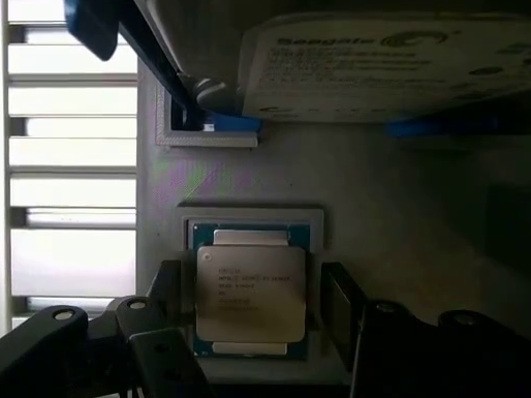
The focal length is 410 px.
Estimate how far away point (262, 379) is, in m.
0.17
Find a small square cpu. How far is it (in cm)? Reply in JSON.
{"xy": [251, 271], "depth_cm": 15.5}
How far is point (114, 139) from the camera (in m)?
0.18
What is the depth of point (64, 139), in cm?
17.9
